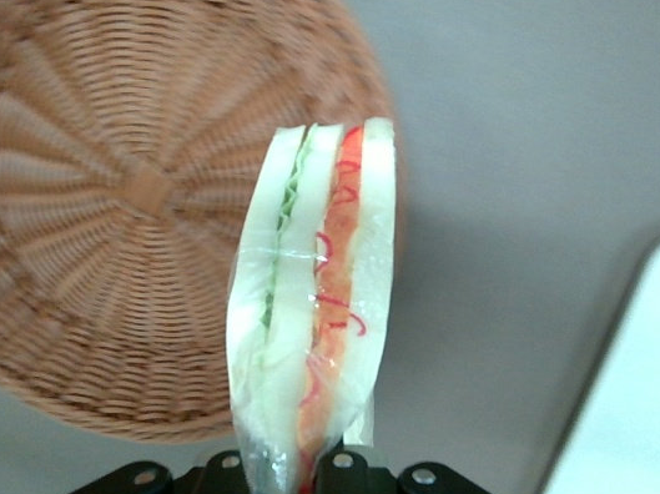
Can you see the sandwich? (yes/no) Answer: yes
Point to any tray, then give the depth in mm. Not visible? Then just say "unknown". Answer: (x=659, y=426), 310 mm
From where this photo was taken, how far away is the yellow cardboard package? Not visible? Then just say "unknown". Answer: unknown
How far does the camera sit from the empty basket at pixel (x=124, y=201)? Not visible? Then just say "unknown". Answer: Looks like 299 mm.
